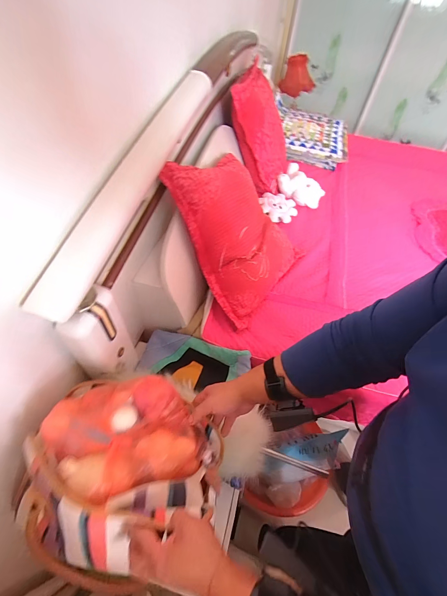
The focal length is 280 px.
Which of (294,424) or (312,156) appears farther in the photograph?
(312,156)

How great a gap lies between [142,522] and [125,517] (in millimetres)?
23

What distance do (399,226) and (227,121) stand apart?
0.92 m

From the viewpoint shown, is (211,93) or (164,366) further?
(211,93)

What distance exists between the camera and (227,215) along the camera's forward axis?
75.9cm

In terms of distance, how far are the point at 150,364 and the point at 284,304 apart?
451 millimetres

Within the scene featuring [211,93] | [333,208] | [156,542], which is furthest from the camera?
[333,208]

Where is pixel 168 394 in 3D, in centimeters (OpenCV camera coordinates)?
(-10.2, 17.7, 50.7)

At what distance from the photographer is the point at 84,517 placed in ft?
1.16

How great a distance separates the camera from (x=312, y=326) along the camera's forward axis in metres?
0.85

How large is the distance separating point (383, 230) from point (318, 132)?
91.6 centimetres

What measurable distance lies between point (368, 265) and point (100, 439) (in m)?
1.08

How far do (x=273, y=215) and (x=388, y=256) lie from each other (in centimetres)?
51.4

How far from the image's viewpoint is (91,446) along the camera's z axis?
0.43 metres

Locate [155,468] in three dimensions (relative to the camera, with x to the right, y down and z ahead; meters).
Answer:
(-0.104, 0.261, 0.421)

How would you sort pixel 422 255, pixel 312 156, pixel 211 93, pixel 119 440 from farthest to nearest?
1. pixel 312 156
2. pixel 422 255
3. pixel 211 93
4. pixel 119 440

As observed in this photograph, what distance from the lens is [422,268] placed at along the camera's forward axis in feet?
3.67

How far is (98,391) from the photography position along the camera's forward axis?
0.52 m

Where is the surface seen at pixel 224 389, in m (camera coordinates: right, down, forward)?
(0.003, 0.159, 0.484)

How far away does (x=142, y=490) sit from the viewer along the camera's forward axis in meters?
0.40

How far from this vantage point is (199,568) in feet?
1.05

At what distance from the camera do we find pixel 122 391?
20.29 inches

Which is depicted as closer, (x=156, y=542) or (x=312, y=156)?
(x=156, y=542)
